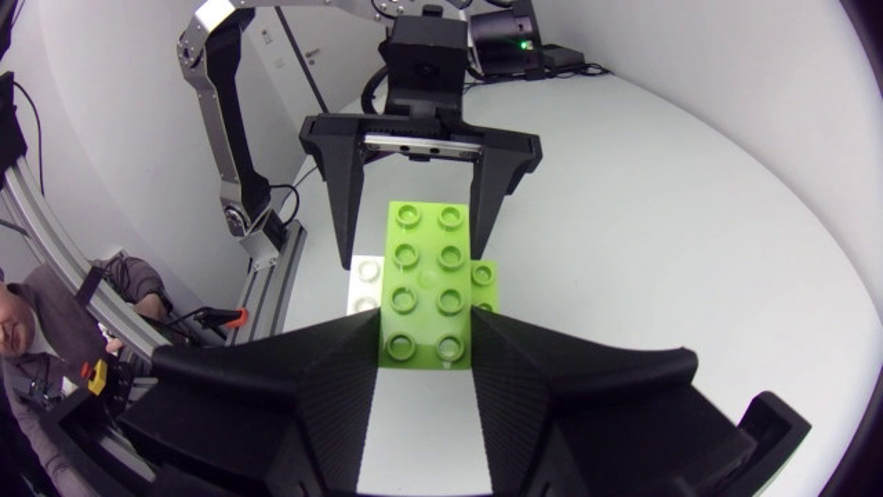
Say the depth of the lime green brick near (428, 267). (in cm) Roughly is fine.
12 cm
Find the true width of the lime green brick near (428, 267). (in cm) Roughly is fine.
3 cm
